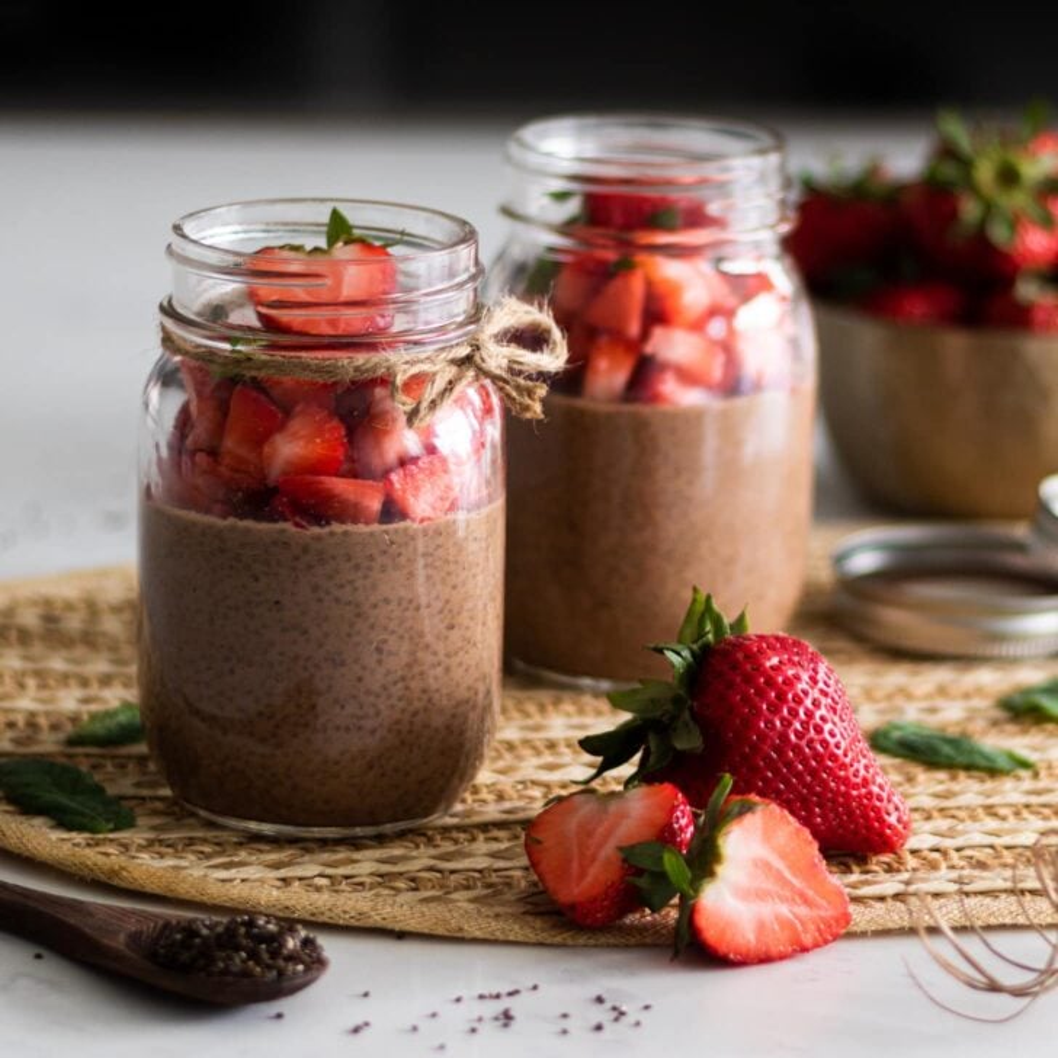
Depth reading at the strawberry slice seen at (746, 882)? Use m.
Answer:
0.618
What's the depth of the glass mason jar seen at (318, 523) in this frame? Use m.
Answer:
0.653
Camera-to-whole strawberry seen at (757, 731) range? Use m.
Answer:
0.649
